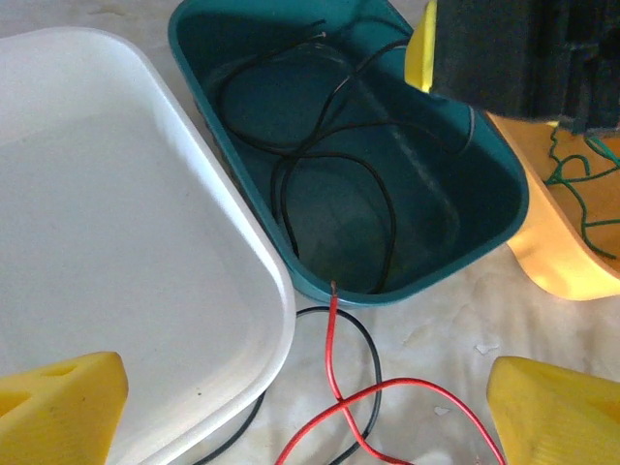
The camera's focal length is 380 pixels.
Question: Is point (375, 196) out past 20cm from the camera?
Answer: Yep.

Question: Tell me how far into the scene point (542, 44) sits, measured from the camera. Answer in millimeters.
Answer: Roughly 122mm.

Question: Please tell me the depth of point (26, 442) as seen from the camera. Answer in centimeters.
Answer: Roughly 6.3cm.

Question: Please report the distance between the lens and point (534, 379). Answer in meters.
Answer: Roughly 0.077m.

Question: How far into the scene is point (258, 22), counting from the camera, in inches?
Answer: Roughly 11.7in.

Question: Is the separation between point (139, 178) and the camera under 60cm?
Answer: Yep.

